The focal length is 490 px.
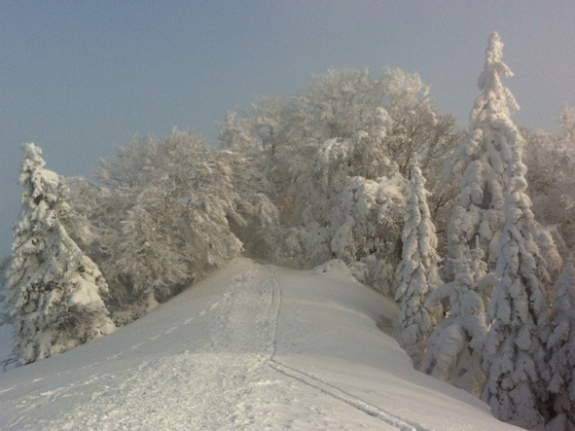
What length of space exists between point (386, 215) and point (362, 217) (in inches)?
52.9

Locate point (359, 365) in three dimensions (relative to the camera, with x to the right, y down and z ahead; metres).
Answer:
(1.80, 3.70, 12.20)

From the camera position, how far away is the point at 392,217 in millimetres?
24873

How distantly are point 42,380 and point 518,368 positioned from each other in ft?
41.3

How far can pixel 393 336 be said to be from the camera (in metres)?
19.4

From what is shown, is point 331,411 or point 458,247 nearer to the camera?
point 331,411

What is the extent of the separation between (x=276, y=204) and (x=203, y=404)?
25258 mm

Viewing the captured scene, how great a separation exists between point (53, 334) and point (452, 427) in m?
16.2

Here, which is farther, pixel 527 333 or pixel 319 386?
pixel 527 333

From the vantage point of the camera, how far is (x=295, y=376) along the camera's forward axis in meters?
9.82

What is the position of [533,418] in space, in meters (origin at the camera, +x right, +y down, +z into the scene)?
(7.23, 5.96, 14.16)

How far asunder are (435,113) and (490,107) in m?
11.4

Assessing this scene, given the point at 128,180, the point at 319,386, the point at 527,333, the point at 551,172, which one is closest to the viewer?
the point at 319,386

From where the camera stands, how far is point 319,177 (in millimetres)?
28905

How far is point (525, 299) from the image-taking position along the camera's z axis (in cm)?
1419

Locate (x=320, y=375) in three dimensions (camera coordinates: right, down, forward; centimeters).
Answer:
(69, 325, 1012)

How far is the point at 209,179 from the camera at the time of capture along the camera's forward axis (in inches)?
1044

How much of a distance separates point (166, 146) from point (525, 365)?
23.0m

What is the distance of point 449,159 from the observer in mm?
18718

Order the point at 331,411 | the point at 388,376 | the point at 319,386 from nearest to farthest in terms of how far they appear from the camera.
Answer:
the point at 331,411, the point at 319,386, the point at 388,376

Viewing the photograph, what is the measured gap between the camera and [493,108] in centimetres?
1758

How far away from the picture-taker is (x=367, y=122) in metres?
27.7
